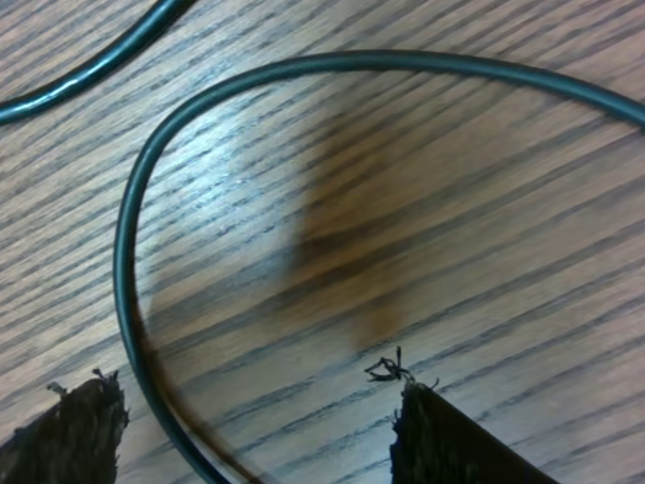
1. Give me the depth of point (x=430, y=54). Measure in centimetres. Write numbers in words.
ten centimetres
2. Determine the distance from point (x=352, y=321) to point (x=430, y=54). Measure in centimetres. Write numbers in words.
six centimetres
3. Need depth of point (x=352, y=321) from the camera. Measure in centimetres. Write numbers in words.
eleven centimetres
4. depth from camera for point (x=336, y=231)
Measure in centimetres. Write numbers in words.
eleven centimetres
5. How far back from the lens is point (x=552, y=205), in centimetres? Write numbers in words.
eleven centimetres
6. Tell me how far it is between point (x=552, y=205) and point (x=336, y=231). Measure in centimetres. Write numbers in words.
five centimetres
